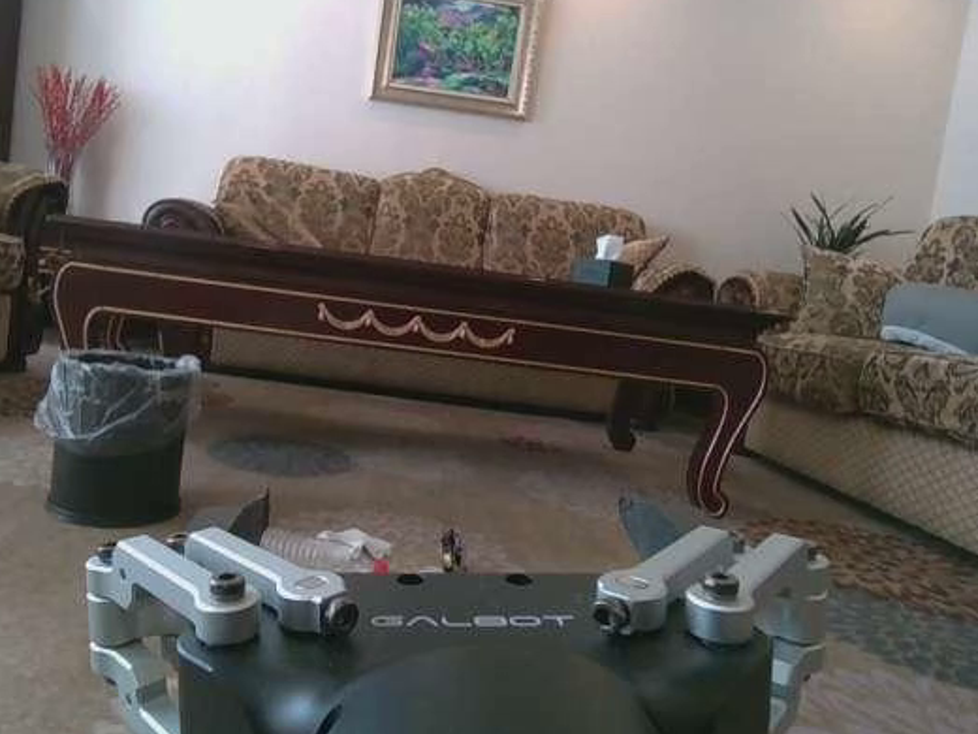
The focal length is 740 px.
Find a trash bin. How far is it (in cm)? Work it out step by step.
Position in the image: (115, 411)
Edges: (50, 435), (183, 444)
Span in the image = sqrt((183 - 50)^2 + (444 - 435)^2) = 133 px
Physical span: about 20.9 cm
Distance = focal length * physical span / span in the image = 740 * 20.9 / 133 = 116.3 cm
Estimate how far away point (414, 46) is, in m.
3.622
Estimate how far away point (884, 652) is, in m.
1.088
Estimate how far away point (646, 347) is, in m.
1.676
